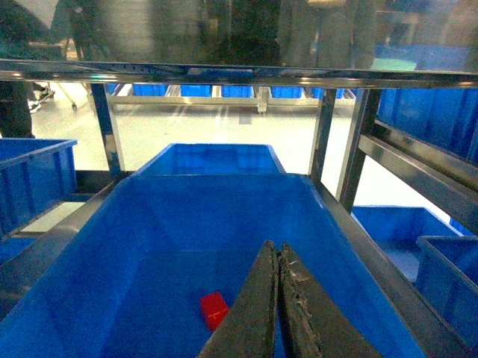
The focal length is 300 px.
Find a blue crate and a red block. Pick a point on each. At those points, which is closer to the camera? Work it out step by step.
Blue crate: at (37, 167), depth ≈ 80.9 cm
Red block: at (214, 309), depth ≈ 43.0 cm
Comparison: 43.0 < 80.9
Closer: red block
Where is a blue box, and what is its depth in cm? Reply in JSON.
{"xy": [447, 280], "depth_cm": 64.4}
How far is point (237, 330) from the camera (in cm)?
6.5
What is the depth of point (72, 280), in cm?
32.3
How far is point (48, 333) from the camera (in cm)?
28.0
